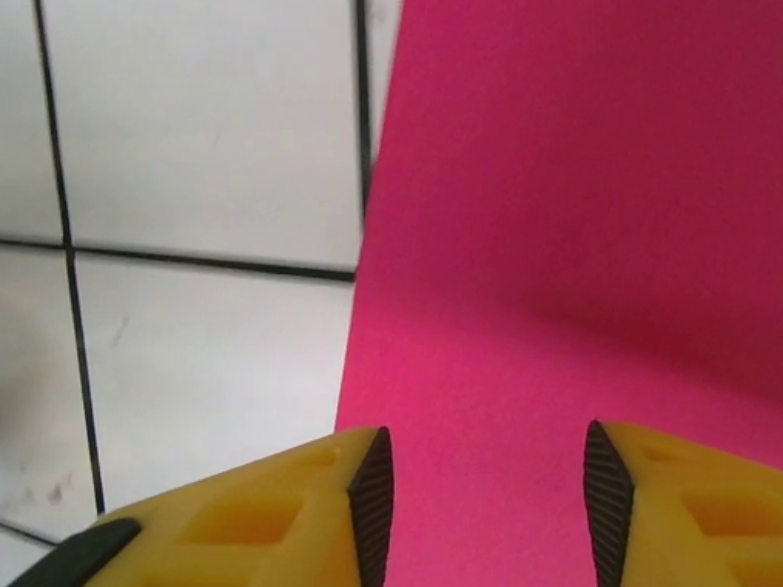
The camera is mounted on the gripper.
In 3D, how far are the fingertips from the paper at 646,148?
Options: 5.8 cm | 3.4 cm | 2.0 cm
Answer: 5.8 cm
